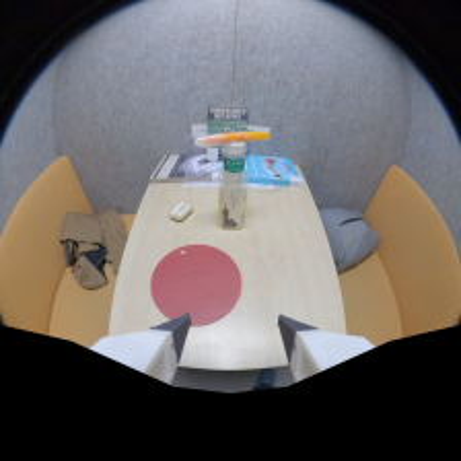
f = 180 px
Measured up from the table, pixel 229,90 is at 29.1 cm.
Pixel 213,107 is 22.6 cm above the table.
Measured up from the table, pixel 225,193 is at 10.5 cm.
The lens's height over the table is 31.3 cm.
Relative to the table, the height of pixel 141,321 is 0.0 cm.
